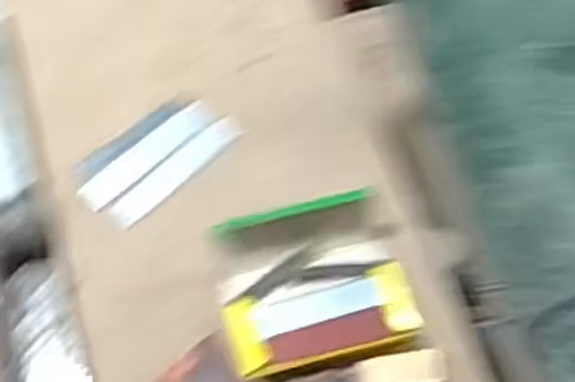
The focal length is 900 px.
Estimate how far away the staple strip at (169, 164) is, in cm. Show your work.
Endpoints: (89, 208), (210, 106)
Physical size ≈ 12.9 cm
Apparent size = √((210 − 89)² + (208 − 106)²) = 158 px
Depth = focal length × physical size / apparent size = 900 × 12.9 / 158 = 73.5 cm
